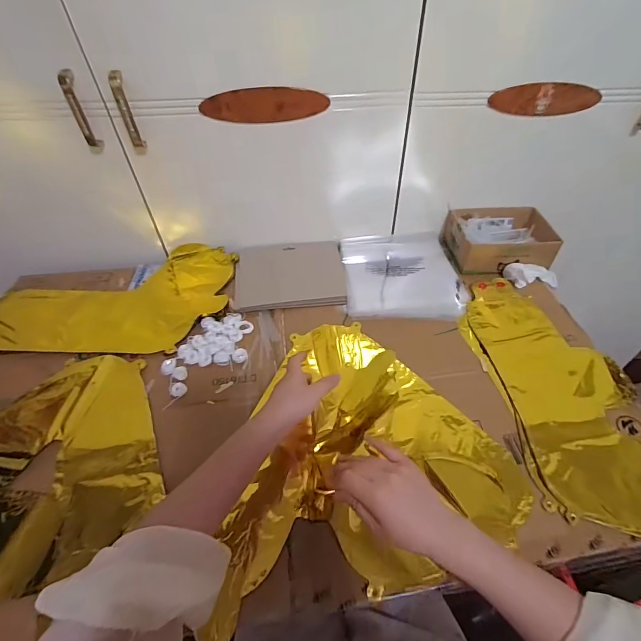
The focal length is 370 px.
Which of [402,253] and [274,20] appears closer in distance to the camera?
[274,20]

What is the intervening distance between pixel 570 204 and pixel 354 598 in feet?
4.287

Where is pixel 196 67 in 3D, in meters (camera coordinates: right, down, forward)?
(-0.182, -0.378, 0.557)

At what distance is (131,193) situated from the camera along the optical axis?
65.5 cm

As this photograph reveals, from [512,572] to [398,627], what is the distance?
0.252 meters

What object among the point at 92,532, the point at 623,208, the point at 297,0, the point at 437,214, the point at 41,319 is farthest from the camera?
the point at 623,208

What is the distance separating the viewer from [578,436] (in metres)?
0.493

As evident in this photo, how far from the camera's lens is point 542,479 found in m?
0.456

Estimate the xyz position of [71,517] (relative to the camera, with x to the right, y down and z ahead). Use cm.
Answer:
(-28.0, 22.2, 44.7)

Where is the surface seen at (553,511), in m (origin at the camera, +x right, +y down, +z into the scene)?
(0.279, 0.227, 0.435)

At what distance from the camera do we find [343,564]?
40.8 cm

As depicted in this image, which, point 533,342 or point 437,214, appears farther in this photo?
point 437,214

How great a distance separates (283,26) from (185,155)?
251 mm

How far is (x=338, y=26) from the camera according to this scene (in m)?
0.570

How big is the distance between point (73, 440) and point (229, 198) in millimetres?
425

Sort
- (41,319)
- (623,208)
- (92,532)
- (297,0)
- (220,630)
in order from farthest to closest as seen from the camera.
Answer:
1. (623,208)
2. (41,319)
3. (297,0)
4. (92,532)
5. (220,630)

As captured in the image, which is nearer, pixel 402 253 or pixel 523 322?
pixel 523 322

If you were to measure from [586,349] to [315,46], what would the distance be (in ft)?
2.121

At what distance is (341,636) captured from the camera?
1.844ft

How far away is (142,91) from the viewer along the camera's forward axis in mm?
542

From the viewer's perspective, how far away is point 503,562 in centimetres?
35.4

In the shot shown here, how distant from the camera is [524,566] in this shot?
13.90 inches

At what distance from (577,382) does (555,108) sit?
0.451 meters
